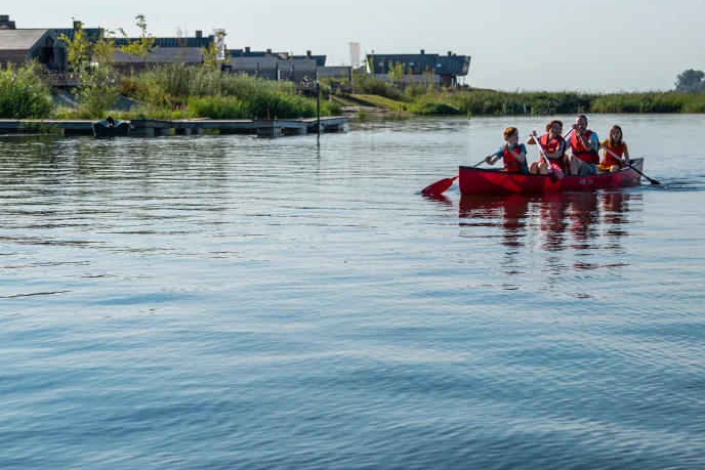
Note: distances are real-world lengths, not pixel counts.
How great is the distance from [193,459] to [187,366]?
2.12 meters

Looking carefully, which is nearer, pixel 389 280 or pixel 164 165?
pixel 389 280

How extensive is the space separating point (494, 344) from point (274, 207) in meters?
11.5

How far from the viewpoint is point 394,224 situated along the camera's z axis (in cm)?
1759

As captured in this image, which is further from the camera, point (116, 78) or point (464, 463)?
point (116, 78)

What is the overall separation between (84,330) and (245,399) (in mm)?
2664

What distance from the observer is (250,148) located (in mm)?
40186

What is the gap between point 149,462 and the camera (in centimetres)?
598

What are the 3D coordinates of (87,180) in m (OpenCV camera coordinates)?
(-5.81, -1.19, 25.45)

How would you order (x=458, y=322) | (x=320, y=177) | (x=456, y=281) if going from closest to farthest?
(x=458, y=322) → (x=456, y=281) → (x=320, y=177)

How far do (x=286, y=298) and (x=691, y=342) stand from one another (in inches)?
148

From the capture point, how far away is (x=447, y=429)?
654cm

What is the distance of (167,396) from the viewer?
286 inches

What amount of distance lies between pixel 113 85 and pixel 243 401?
54.2 meters

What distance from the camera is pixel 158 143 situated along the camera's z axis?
42937mm

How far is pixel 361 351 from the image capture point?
8.59 metres

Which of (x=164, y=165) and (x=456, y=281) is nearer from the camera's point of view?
(x=456, y=281)

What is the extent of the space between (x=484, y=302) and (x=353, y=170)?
63.4ft

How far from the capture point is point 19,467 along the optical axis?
589 cm

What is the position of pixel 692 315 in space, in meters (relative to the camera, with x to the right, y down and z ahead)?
(2.90, 0.69, 10.03)

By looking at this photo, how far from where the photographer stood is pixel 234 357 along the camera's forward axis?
8.34m

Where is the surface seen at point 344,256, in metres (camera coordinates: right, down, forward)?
(-0.09, 0.25, 13.86)

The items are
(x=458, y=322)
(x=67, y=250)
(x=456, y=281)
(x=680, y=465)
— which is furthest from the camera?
(x=67, y=250)
